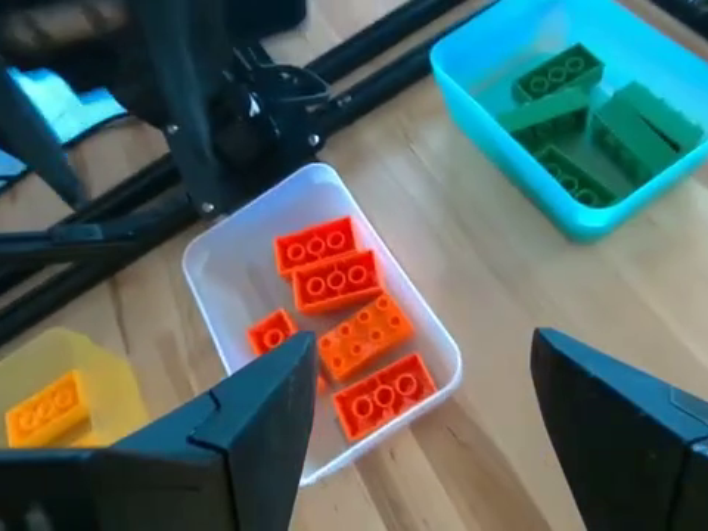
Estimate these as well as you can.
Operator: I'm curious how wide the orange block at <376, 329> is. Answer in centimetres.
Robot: It's about 3.4 centimetres across.
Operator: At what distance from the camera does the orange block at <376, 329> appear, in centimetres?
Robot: The orange block at <376, 329> sits about 32.4 centimetres away.
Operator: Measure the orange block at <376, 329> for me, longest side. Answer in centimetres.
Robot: close to 6.4 centimetres
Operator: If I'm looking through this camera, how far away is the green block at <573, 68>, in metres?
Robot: Roughly 0.370 metres from the viewpoint.
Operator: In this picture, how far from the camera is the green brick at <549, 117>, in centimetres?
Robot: Estimated at 34.8 centimetres.
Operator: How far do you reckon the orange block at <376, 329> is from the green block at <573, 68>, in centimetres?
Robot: 25.3 centimetres
